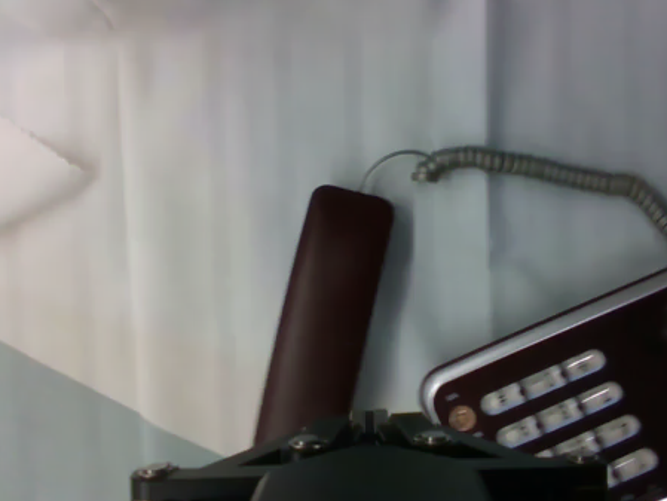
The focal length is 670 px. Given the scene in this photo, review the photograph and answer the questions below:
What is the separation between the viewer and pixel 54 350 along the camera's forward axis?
1.355 ft

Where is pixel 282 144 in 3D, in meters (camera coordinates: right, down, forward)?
(-0.028, -0.059, 0.377)

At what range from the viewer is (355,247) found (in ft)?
1.13

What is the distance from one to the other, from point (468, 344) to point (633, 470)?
101 mm

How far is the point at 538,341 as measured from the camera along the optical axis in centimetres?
31.9

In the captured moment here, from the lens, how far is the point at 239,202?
1.260 ft

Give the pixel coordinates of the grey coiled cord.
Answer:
(618, 183)

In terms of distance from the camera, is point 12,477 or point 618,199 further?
point 12,477

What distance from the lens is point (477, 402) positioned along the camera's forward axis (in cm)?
32.3

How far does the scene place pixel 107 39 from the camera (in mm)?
392

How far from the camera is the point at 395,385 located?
0.38m

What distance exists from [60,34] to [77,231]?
11.3 cm

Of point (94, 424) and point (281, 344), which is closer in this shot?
point (281, 344)

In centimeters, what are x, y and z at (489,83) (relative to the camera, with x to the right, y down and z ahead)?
(8.3, -8.9, 35.2)

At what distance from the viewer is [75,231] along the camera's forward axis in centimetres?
40.3

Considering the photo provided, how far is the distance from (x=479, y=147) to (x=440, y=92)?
37 mm

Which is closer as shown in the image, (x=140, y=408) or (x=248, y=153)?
(x=248, y=153)

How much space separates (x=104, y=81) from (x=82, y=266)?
0.11 m
